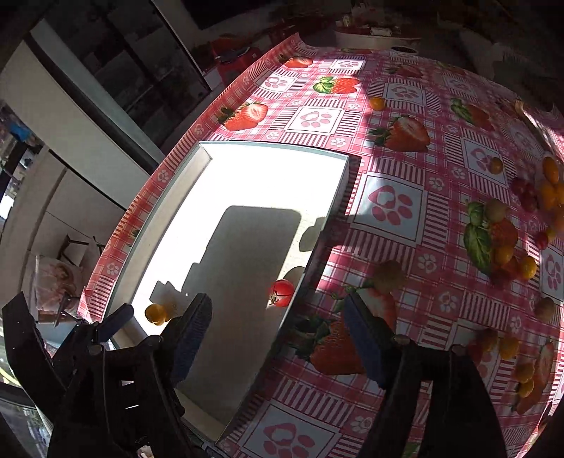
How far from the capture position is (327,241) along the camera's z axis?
198 millimetres

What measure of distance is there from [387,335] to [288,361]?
115 millimetres

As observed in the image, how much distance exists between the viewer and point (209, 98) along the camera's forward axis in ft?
5.52

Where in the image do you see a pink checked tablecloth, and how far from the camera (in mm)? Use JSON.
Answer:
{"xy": [395, 211], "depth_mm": 186}

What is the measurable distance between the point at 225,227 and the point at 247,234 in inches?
1.21

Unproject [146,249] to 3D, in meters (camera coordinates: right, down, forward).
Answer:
(-0.170, 0.012, 0.248)

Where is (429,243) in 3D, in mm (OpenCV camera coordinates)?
(140, 3, 163)

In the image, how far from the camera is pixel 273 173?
0.25 metres

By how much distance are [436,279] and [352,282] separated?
79 millimetres

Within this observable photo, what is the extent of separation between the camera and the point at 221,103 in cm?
30.7

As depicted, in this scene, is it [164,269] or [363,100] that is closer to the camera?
[164,269]

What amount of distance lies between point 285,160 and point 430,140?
0.19m

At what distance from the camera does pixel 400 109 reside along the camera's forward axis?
0.784 ft

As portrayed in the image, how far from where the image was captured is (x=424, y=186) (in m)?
0.18

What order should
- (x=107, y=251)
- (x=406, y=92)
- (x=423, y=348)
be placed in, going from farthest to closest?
(x=406, y=92) > (x=107, y=251) > (x=423, y=348)

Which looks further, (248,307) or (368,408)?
(248,307)

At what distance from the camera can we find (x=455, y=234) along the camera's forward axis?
0.511 ft

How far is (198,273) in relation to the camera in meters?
0.22
